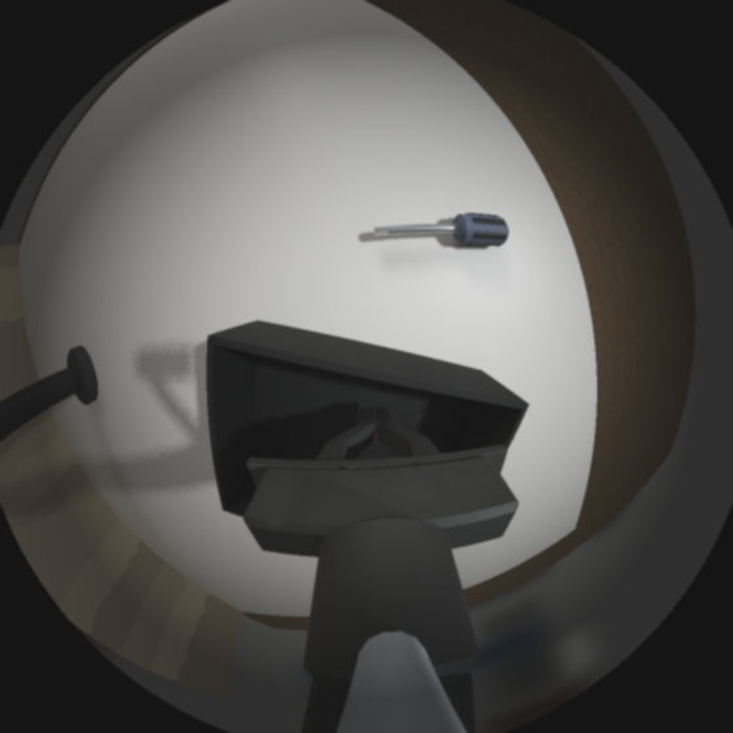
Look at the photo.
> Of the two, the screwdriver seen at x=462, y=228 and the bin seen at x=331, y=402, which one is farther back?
the bin
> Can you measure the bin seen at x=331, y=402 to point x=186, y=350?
0.151 m
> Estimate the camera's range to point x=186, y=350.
0.188 m
